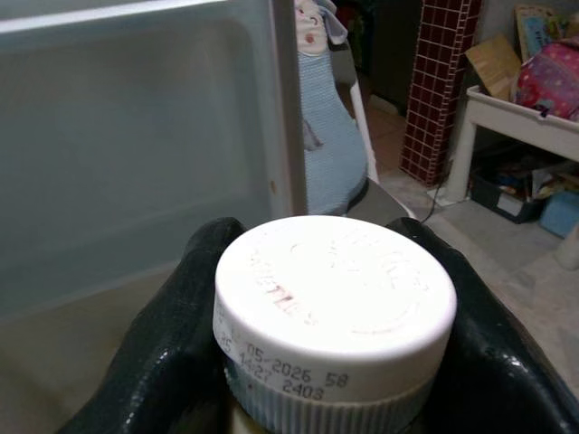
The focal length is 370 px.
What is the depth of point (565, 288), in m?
1.015
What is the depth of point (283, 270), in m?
0.063
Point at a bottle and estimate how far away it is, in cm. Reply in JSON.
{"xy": [335, 312], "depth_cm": 5.6}
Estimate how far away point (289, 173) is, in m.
0.317
